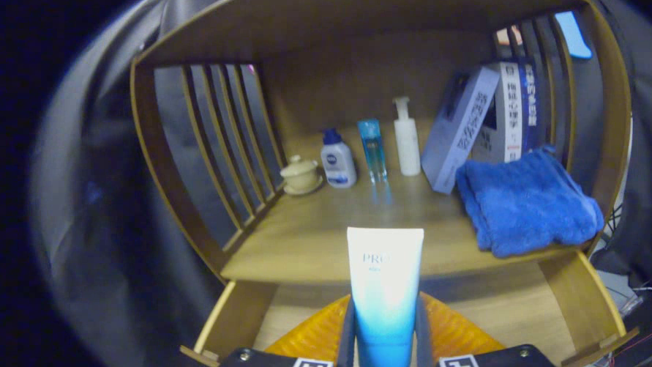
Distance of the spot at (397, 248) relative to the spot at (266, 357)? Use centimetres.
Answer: 8.5 centimetres
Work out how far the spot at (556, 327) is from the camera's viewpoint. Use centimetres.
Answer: 22.5 centimetres
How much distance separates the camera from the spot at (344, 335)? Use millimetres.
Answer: 88 millimetres
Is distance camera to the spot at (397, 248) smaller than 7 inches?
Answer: yes
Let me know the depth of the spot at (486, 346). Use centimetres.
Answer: 5.7 centimetres
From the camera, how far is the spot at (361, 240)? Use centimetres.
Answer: 11.8 centimetres
